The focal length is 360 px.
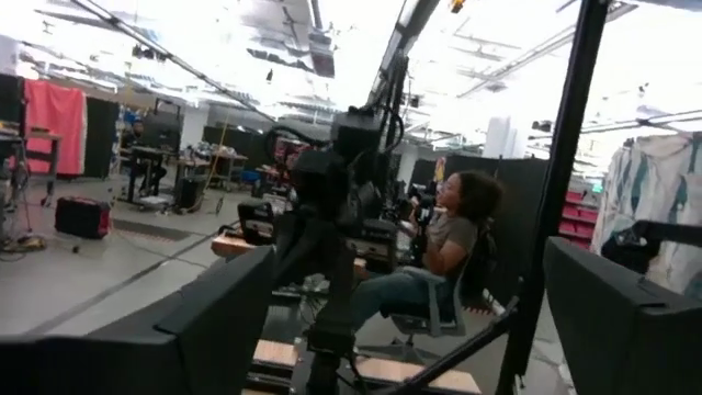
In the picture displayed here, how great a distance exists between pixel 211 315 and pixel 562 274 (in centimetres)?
8.3

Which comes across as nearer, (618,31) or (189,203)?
(618,31)

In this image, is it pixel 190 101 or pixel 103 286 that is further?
pixel 190 101

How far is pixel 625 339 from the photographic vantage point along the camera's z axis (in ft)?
0.22

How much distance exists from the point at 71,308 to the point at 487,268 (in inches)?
109.12

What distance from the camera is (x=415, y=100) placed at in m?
5.00

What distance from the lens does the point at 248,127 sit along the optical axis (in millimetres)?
5421

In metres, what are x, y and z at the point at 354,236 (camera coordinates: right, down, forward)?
(0.002, 0.036, 0.361)

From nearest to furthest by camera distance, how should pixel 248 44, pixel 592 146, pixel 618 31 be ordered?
pixel 618 31, pixel 592 146, pixel 248 44

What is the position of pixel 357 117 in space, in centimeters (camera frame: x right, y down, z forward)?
(0.4, -9.5, 41.1)

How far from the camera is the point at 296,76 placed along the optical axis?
5.16 metres

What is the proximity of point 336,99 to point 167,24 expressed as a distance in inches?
95.83

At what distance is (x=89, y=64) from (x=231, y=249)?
474.6 cm

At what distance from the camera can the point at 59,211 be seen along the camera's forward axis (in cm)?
368.2

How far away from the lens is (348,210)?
0.39 metres

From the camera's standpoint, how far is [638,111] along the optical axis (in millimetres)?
3854

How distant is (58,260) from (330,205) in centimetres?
374.4

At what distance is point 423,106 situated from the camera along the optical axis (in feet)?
16.50

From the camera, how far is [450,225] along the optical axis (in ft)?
6.59

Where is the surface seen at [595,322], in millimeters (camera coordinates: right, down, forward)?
(52, 26, 75)

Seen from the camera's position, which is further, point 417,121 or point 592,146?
point 417,121

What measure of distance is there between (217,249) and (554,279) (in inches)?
68.86

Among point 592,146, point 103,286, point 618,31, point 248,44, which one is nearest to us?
point 103,286
